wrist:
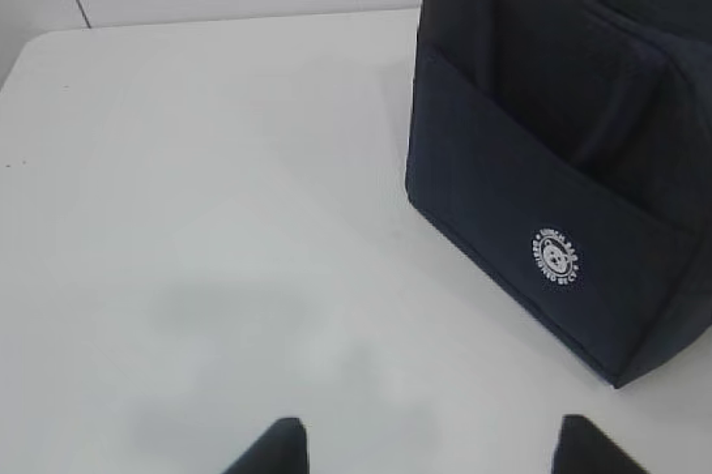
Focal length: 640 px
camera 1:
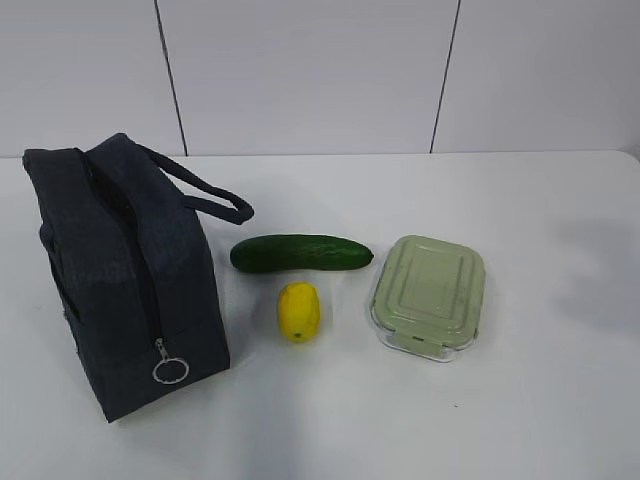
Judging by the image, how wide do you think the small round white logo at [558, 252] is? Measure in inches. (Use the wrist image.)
Close to 1.4 in.
